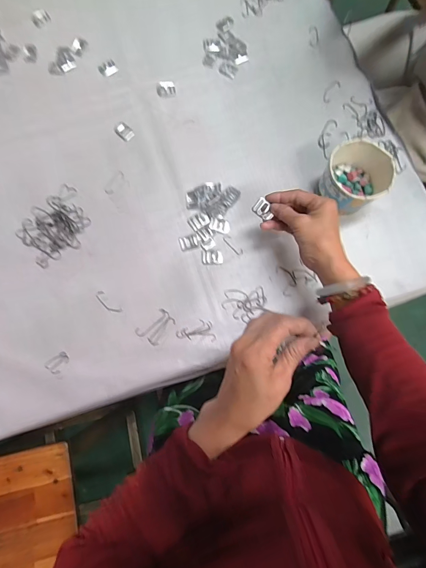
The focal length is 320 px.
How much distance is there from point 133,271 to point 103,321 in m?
0.087

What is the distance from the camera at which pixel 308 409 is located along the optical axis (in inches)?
23.37

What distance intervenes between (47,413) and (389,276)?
1.791ft

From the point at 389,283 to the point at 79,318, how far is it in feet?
1.560

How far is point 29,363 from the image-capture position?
17.98 inches

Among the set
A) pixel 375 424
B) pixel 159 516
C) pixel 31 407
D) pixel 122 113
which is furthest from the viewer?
pixel 122 113

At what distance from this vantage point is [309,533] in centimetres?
25.6

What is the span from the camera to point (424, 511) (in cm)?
28.9

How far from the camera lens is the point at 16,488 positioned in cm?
56.7

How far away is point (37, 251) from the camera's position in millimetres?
493

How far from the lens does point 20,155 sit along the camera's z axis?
522 mm

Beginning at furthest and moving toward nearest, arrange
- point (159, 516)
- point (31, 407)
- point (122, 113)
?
point (122, 113)
point (31, 407)
point (159, 516)

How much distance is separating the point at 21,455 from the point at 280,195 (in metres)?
0.640

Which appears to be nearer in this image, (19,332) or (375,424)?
(375,424)

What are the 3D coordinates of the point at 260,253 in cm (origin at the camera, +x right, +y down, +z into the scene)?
(7.5, -4.7, 49.3)

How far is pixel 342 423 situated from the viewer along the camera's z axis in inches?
23.40

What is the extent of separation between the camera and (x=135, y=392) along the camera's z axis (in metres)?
0.461

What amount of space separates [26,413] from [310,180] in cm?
55.3

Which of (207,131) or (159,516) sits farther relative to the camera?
(207,131)

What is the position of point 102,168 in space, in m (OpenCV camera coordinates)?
(-0.184, -0.192, 0.525)

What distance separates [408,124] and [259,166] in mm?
313

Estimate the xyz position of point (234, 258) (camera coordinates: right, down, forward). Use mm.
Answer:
(34, -40, 490)

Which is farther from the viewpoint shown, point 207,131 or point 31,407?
point 207,131
